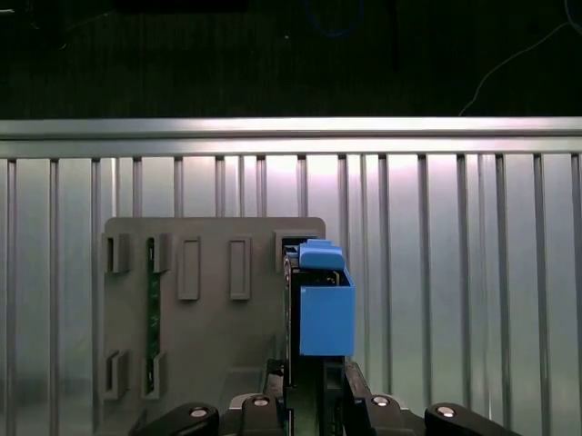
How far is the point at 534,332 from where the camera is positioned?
0.355 meters

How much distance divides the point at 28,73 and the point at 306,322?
139.4 cm

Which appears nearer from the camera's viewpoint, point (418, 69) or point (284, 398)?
point (284, 398)

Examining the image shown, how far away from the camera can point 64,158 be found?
33.9cm

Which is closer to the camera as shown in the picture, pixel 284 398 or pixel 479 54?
pixel 284 398

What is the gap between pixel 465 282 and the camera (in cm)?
35.4

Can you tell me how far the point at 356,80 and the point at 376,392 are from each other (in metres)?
1.033

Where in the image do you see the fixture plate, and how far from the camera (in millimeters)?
(209, 300), 333 millimeters

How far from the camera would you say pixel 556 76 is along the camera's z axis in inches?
47.26

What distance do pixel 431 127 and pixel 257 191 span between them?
0.596 feet

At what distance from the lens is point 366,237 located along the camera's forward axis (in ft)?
1.150

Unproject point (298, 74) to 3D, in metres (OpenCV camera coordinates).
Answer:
(0.023, -0.474, 1.150)

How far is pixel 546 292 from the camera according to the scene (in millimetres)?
357

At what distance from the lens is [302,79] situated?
1.151m

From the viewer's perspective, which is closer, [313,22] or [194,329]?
[194,329]

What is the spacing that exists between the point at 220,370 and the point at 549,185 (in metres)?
0.371

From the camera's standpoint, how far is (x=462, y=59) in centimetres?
118.2

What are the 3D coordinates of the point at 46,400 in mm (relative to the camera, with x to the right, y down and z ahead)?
(-231, 168, 335)
